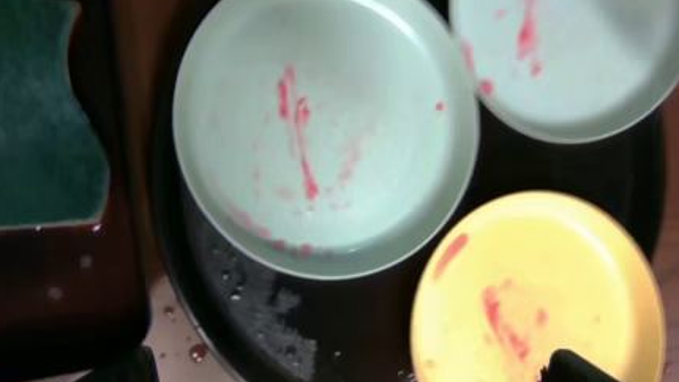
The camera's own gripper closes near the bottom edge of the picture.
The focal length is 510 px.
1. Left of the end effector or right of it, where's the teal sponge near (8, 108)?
left
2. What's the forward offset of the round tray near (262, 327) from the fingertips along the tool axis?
roughly 173 mm
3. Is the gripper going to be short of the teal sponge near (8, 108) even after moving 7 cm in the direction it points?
yes
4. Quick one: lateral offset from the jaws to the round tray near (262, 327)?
53 mm to the left
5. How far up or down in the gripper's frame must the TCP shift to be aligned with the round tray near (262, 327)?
138 mm down
